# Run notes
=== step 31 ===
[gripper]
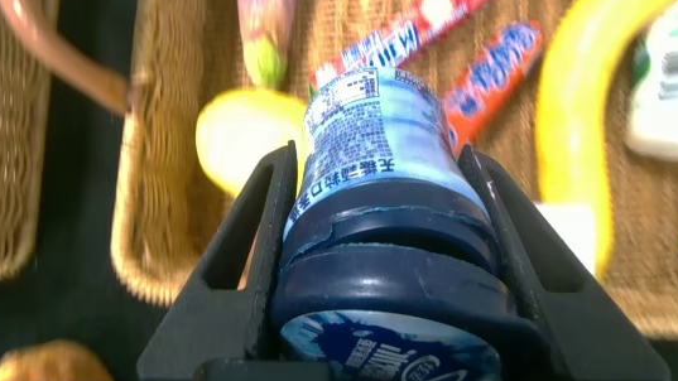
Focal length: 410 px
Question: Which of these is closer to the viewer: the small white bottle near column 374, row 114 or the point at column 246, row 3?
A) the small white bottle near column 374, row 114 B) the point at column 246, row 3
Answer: A

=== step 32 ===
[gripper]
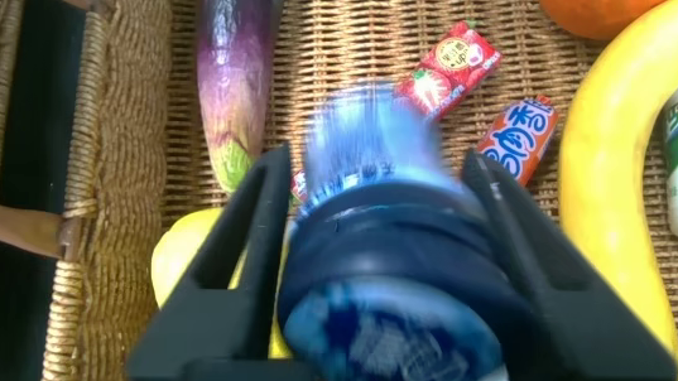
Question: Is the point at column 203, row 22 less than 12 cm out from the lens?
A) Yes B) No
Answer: B

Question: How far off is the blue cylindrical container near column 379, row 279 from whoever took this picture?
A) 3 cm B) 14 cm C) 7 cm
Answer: C

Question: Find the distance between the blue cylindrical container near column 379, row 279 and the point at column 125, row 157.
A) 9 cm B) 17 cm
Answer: B

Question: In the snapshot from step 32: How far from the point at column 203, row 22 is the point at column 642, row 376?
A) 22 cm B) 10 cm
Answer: A

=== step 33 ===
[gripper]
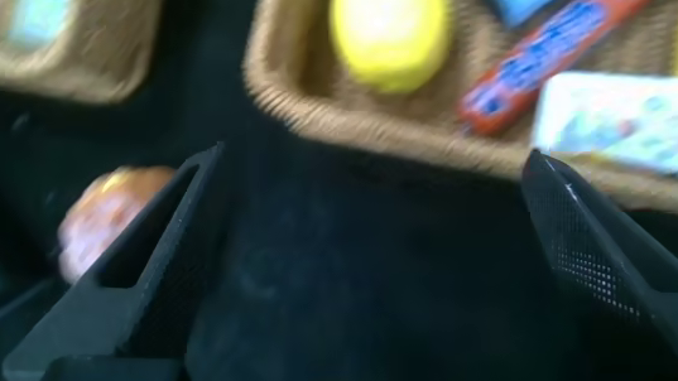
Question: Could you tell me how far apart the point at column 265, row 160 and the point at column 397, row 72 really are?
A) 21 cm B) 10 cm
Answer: B

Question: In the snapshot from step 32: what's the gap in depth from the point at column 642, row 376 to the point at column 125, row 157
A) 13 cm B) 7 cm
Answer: A

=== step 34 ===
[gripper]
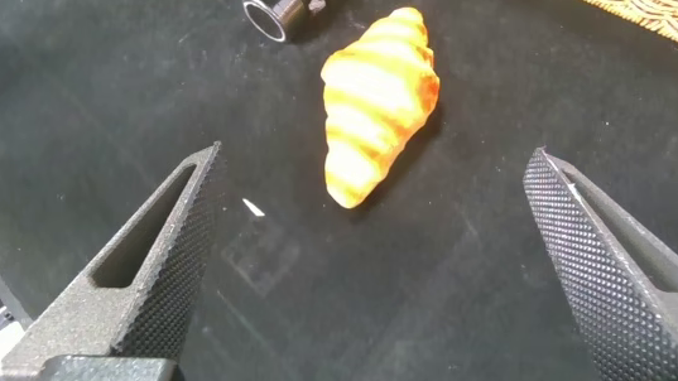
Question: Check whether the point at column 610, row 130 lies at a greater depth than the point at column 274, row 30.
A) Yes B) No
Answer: B

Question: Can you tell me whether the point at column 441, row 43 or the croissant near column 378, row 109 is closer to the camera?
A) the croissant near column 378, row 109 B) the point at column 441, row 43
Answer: A

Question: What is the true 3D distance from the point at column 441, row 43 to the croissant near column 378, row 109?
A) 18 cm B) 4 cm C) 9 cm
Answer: C

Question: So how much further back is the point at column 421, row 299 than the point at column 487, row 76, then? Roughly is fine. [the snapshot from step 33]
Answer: 4 cm

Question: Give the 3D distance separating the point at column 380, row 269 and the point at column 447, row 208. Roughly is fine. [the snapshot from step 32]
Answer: 2 cm

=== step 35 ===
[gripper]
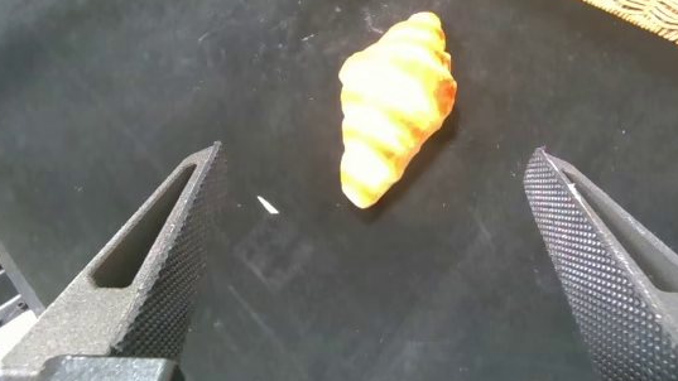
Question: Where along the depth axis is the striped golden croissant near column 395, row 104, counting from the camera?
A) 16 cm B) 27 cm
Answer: B

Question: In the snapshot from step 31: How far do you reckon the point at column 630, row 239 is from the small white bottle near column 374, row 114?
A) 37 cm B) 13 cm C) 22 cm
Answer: C

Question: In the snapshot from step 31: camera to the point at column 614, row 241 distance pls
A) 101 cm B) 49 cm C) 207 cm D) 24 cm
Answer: D

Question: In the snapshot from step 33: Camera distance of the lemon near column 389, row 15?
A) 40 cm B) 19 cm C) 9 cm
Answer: B

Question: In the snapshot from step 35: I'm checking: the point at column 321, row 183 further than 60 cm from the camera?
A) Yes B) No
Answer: B

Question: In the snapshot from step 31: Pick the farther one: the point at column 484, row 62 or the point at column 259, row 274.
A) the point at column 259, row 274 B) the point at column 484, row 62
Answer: B

